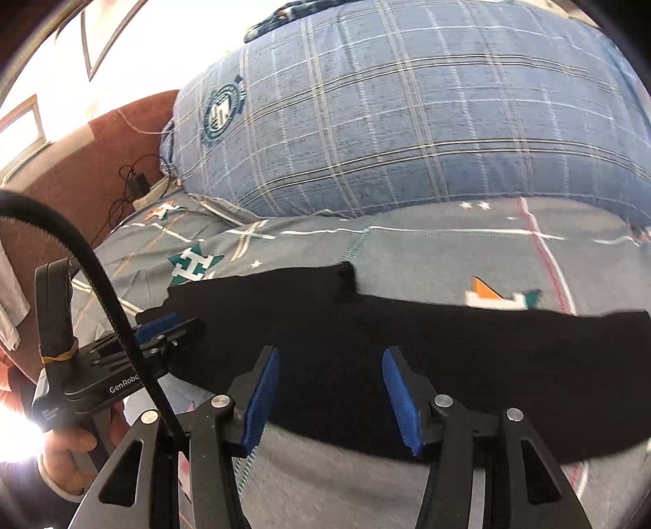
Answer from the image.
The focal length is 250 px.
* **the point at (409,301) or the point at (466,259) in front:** the point at (409,301)
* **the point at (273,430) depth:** 16.9 cm
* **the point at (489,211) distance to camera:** 29.8 cm
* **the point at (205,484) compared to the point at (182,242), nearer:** the point at (205,484)
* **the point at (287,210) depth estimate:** 47.8 cm
